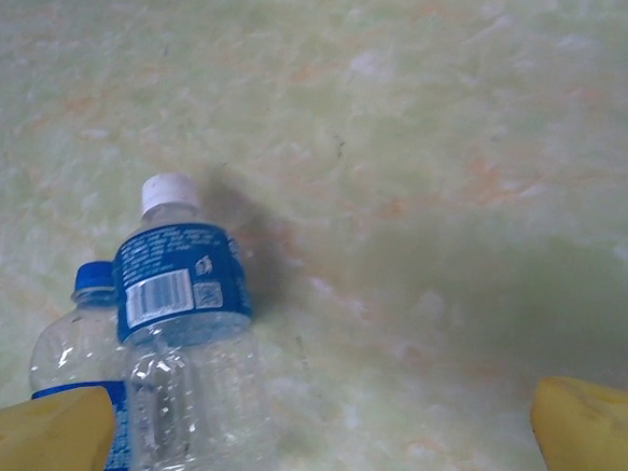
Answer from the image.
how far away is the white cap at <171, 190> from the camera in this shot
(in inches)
8.9 inches
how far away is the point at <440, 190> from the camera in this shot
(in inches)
8.9 inches
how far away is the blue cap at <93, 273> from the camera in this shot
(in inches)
9.0 inches
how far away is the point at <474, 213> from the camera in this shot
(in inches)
8.5 inches
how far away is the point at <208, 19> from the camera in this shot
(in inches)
13.4 inches
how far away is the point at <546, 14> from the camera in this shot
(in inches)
9.6 inches
